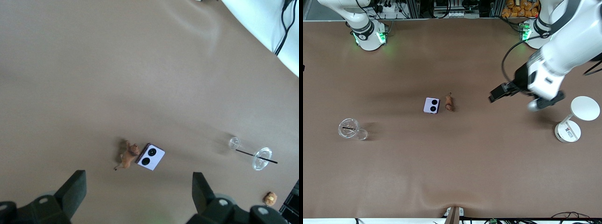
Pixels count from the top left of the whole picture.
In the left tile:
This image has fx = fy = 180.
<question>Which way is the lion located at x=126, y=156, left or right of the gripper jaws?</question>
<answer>left</answer>
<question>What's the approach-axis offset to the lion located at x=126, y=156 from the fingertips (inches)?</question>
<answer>16</answer>
